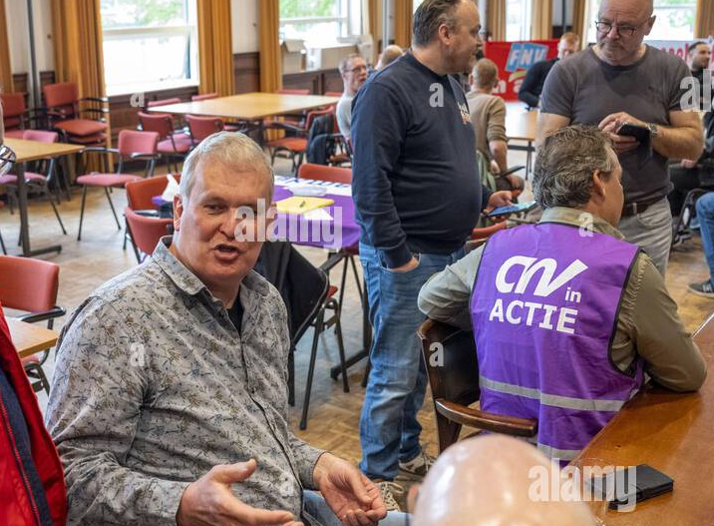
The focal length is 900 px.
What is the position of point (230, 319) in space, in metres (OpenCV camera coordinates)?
(-0.25, 0.11, 1.75)

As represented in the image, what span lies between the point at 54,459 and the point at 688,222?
21.4ft

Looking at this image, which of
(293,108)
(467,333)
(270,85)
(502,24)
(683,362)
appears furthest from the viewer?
(502,24)

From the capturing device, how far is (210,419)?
162cm

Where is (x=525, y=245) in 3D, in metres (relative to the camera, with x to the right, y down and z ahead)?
(0.41, -0.04, 2.26)

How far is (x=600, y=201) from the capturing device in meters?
2.35

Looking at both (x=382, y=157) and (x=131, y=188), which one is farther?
(x=131, y=188)

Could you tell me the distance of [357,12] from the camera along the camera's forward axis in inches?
503

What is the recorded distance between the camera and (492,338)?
2303mm

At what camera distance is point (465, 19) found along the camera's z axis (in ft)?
9.54

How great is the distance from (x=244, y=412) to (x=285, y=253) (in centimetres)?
144

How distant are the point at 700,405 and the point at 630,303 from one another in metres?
0.28

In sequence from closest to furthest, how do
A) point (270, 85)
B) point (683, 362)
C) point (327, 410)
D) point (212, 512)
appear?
1. point (212, 512)
2. point (683, 362)
3. point (327, 410)
4. point (270, 85)

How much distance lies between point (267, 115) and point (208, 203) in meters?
6.31

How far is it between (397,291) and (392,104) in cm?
63

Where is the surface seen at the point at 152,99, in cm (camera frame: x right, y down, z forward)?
(-230, -183, 993)

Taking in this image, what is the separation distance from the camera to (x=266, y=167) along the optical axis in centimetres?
180

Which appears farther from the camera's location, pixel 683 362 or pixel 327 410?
pixel 327 410

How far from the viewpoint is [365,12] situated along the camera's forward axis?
1274cm

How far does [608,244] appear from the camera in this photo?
2152mm

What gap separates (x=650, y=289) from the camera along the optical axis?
212 cm

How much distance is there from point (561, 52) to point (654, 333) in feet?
29.2

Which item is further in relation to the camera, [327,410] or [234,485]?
[327,410]
